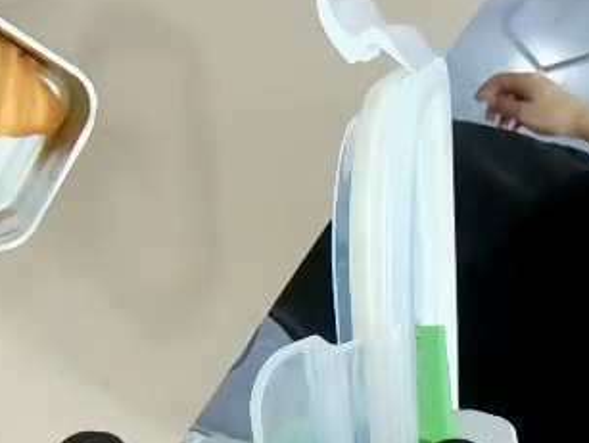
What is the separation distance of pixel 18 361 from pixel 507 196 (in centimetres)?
46.5

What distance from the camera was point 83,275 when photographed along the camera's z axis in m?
0.514

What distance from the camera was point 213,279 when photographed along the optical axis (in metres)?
0.569

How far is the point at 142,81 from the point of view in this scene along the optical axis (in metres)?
0.493

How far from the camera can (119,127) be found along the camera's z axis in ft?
1.625

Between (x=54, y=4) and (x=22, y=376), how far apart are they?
0.277 m

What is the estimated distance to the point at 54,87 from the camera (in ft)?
1.467

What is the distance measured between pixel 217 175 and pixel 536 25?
154.8 cm

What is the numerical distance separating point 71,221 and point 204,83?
14.1 centimetres

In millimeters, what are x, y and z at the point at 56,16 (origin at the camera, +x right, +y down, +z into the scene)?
(-166, -139, 449)

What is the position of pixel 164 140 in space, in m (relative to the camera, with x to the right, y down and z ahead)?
(-0.098, -0.059, 0.514)

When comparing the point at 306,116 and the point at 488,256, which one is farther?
the point at 488,256

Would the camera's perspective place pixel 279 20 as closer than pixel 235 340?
Yes

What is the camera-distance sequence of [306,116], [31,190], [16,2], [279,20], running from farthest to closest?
[306,116]
[279,20]
[31,190]
[16,2]

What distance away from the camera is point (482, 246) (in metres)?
0.650

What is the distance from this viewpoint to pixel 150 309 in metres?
0.549

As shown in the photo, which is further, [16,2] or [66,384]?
[66,384]

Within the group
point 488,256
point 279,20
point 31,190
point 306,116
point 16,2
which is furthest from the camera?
point 488,256

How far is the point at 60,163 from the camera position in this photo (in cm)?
44.4

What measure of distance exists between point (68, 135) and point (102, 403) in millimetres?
227

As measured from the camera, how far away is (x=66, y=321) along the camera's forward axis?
20.35 inches

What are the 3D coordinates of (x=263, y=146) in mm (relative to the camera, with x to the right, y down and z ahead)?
(-25, -59, 556)

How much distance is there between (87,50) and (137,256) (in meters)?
0.160
